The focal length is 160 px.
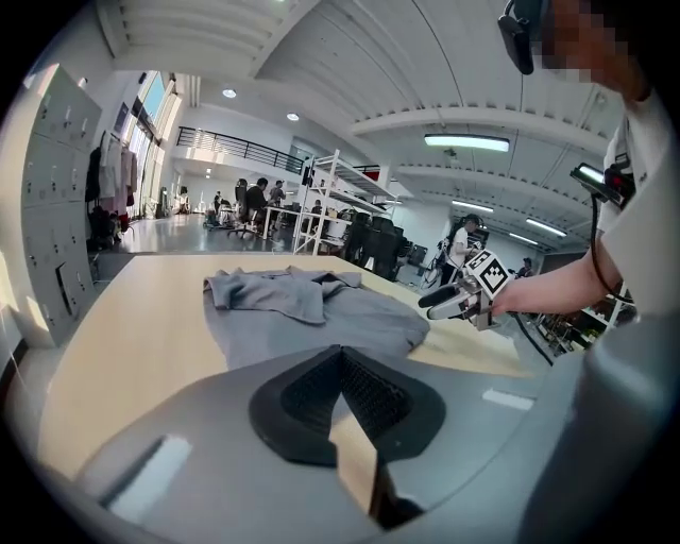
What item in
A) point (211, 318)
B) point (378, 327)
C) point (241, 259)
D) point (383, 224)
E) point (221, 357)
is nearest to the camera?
point (221, 357)

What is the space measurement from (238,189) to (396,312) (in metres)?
3.57

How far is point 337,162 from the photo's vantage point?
2.03 meters

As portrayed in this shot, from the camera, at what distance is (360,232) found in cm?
207.9

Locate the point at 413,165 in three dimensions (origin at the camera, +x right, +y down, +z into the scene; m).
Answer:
(1.931, -2.631, 3.379)

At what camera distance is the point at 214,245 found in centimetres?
227.9

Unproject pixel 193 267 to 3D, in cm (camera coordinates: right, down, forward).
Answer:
(-45.7, -0.9, 41.4)

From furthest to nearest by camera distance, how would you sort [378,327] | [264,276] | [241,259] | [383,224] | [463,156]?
1. [463,156]
2. [383,224]
3. [241,259]
4. [264,276]
5. [378,327]

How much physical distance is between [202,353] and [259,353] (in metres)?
0.10

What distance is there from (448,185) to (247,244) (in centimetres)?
520.6

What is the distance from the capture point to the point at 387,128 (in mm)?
2018

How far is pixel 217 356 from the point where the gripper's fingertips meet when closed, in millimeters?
211

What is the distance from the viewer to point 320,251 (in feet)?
8.24

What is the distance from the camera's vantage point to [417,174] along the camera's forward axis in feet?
11.51

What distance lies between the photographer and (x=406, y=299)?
59.0cm

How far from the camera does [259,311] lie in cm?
27.8

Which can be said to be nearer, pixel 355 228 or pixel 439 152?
pixel 355 228

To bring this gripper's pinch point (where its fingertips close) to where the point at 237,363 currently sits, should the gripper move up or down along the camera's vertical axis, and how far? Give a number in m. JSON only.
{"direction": "down", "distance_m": 0.073}

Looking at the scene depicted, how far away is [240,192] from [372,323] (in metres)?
3.47

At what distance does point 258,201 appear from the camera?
115.31 inches

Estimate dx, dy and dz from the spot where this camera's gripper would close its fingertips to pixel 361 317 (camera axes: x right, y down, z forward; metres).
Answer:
(0.051, 0.059, 0.261)

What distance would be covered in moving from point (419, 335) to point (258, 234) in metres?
3.86

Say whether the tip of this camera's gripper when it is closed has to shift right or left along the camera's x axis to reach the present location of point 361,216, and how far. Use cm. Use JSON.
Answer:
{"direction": "right", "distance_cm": 32.5}

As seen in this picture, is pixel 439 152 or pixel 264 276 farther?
pixel 439 152

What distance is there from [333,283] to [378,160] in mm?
3958

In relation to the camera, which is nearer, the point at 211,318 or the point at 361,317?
the point at 211,318

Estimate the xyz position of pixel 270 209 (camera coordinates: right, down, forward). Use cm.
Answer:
(-143.0, -129.9, 320.1)
